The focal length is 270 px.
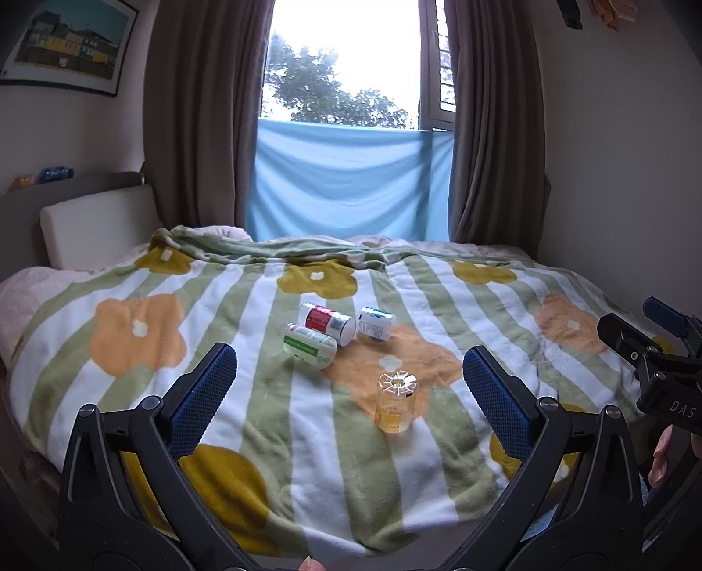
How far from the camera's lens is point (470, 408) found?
14.24 inches

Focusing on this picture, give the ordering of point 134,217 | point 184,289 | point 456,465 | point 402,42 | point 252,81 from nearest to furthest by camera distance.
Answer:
1. point 456,465
2. point 184,289
3. point 134,217
4. point 252,81
5. point 402,42

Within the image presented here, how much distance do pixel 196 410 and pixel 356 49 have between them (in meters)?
1.60

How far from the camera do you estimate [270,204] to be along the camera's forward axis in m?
1.31

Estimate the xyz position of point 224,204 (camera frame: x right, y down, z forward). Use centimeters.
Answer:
(-56.0, -28.9, 108.3)

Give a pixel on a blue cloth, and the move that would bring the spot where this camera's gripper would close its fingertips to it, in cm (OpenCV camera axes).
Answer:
(351, 180), offset (0.2, -48.1, 118.5)

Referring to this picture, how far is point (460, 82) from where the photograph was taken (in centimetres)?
103.8

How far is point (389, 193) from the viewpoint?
1361mm

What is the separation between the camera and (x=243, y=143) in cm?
104.8

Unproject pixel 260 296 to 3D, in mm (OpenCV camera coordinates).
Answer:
(-241, 72, 688)

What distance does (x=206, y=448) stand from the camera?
0.27 m

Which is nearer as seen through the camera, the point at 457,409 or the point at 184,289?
the point at 457,409

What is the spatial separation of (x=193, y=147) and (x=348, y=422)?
1218 mm

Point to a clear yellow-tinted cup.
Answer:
(395, 406)

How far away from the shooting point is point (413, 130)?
49.71 inches

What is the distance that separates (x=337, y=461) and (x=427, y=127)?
4.826 feet

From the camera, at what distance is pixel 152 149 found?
930 millimetres

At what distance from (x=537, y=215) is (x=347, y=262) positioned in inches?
44.24

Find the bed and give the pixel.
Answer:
(132, 395)

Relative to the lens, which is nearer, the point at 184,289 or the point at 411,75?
the point at 184,289

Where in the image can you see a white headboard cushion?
(97, 229)
